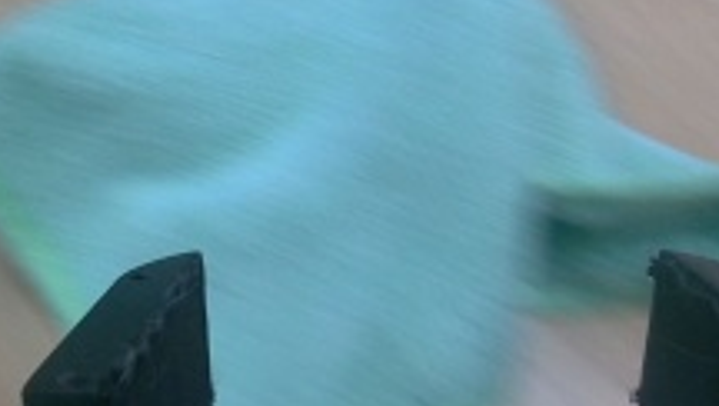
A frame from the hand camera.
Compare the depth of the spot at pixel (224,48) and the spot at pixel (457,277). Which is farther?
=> The spot at pixel (224,48)
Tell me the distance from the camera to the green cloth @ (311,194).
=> 171 mm
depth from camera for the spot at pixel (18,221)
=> 176 mm
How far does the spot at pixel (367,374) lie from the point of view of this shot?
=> 156 mm
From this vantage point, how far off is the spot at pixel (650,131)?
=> 187 mm
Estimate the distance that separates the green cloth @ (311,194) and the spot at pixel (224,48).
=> 46 mm
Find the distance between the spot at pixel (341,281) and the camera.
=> 164 mm
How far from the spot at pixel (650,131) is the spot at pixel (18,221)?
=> 160 mm
